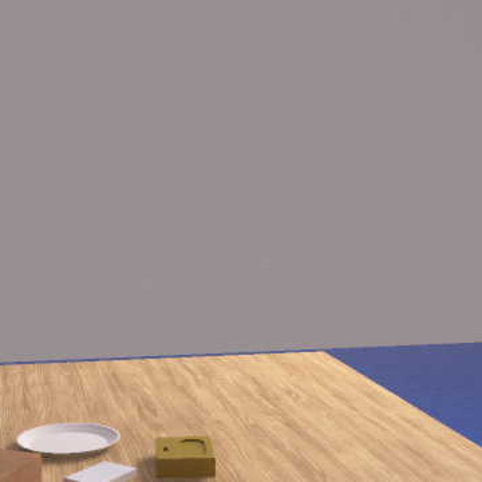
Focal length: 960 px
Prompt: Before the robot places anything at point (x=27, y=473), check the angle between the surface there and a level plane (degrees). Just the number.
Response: 90

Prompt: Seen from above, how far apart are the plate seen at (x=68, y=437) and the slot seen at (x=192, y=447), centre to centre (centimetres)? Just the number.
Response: 17.8

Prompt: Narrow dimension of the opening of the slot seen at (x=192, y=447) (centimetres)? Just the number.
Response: 3.1

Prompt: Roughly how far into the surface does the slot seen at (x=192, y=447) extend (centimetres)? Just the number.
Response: 0.3

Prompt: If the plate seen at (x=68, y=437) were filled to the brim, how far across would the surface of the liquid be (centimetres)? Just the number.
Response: 12.5

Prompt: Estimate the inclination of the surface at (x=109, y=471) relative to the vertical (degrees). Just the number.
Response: 89

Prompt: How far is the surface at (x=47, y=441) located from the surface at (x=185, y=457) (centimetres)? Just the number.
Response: 22.1

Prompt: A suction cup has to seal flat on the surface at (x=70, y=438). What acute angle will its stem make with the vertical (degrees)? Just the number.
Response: 1

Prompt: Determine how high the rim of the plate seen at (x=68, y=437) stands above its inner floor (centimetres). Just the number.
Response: 0.8

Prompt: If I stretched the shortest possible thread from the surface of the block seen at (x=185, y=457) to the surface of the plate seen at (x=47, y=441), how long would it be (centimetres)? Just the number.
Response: 5.4

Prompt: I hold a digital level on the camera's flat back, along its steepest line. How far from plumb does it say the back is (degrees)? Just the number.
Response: 5

